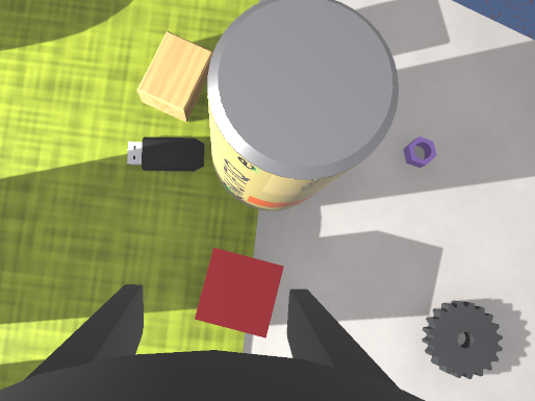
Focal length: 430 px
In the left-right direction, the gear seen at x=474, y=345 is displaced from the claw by 15 cm to the right.
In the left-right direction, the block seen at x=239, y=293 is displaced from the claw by 1 cm to the right.
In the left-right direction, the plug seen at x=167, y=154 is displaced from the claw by 3 cm to the left.
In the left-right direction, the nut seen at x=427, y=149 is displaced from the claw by 13 cm to the right.
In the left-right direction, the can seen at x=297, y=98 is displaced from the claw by 3 cm to the right.
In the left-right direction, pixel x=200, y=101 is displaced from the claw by 1 cm to the left.
